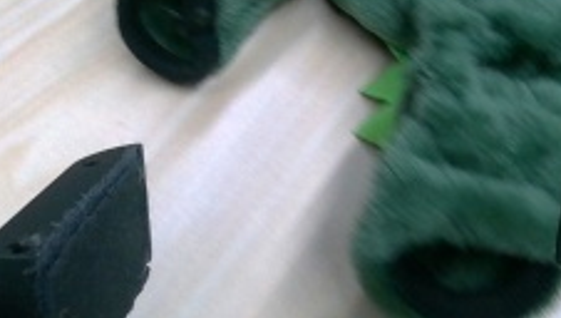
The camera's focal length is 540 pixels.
Please tell me whether the spot at (x=281, y=279) or the spot at (x=23, y=259) is farther from the camera.
The spot at (x=281, y=279).
distance the spot at (x=281, y=279) and the spot at (x=266, y=103)
Use metres.
0.061 meters.
Need depth of the spot at (x=127, y=3) from the camera. Use metres.
0.166 meters.
How far does the camera sit from the spot at (x=266, y=103), in metres?
0.183 meters.
Between the spot at (x=135, y=110) and the spot at (x=547, y=11), how far is it, in metres?
0.136 meters.
